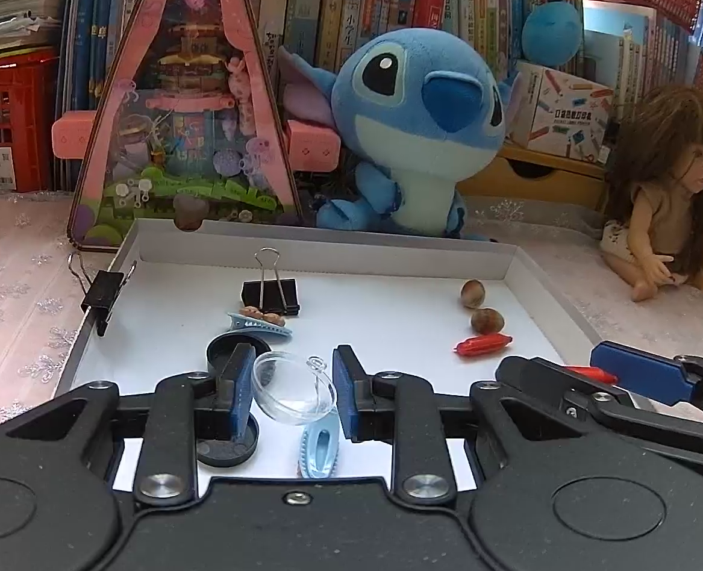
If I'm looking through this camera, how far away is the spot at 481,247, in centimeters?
I'd estimate 34.9 cm.
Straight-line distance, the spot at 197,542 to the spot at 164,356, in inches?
I'd say 7.5 in.
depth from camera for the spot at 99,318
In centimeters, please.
The camera is 20.2 cm from the spot at 99,318.
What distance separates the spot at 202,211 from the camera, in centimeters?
Depth: 30.7 cm.
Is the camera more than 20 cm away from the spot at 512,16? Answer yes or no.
yes
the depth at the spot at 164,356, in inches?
I'd say 8.7 in.
